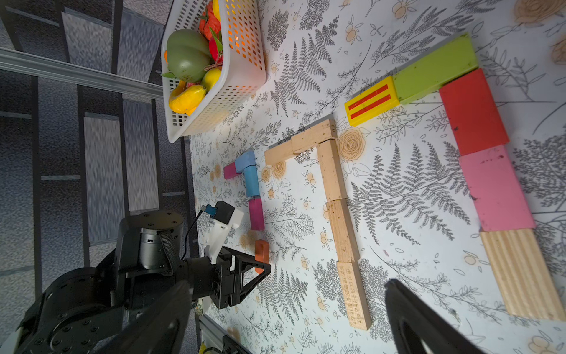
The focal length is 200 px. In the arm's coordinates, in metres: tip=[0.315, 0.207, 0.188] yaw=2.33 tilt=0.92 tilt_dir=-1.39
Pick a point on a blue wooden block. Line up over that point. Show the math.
Blue wooden block: pixel (246, 160)
Spot straight below the gripper: (408, 227)
Offset right in the image ≈ -0.301 m
Offset up in the image ≈ 0.081 m
Image right, in the arm's axes = (cos(yaw), sin(yaw)) = (cos(2.33), sin(2.33)) = (-0.688, 0.725)
Image up, in the arm's axes = (-sin(yaw), cos(yaw)) = (-0.725, -0.688)
Move = offset right * image right + offset up * image up = -0.301 * (-0.688, 0.725) + 0.081 * (-0.725, -0.688) = (0.148, -0.274) m
Target = tip + move = (0.315, 0.207) + (0.148, -0.274) = (0.463, -0.067) m
Length of the move = sqrt(0.148^2 + (-0.274)^2) = 0.311 m
Lined up to begin with (within 0.02 m)? 0.311 >= 0.02, so no
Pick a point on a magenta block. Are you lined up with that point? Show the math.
Magenta block: pixel (254, 203)
Spot straight below the gripper: (408, 227)
Offset right in the image ≈ -0.276 m
Offset up in the image ≈ -0.003 m
Image right, in the arm's axes = (cos(yaw), sin(yaw)) = (cos(2.33), sin(2.33)) = (-0.688, 0.725)
Image up, in the arm's axes = (-sin(yaw), cos(yaw)) = (-0.725, -0.688)
Move = offset right * image right + offset up * image up = -0.276 * (-0.688, 0.725) + (-0.003) * (-0.725, -0.688) = (0.192, -0.198) m
Target = tip + move = (0.315, 0.207) + (0.192, -0.198) = (0.507, 0.009) m
Length of the move = sqrt(0.192^2 + (-0.198)^2) = 0.276 m
Lined up (within 0.02 m)? 0.276 >= 0.02, so no
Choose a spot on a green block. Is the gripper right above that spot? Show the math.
Green block: pixel (451, 62)
Spot straight below the gripper: (408, 227)
Offset right in the image ≈ 0.036 m
Offset up in the image ≈ 0.145 m
Image right, in the arm's axes = (cos(yaw), sin(yaw)) = (cos(2.33), sin(2.33)) = (-0.688, 0.725)
Image up, in the arm's axes = (-sin(yaw), cos(yaw)) = (-0.725, -0.688)
Move = offset right * image right + offset up * image up = 0.036 * (-0.688, 0.725) + 0.145 * (-0.725, -0.688) = (-0.130, -0.074) m
Target = tip + move = (0.315, 0.207) + (-0.130, -0.074) = (0.185, 0.133) m
Length of the move = sqrt((-0.130)^2 + (-0.074)^2) = 0.150 m
Lined up (within 0.02 m)? 0.150 >= 0.02, so no
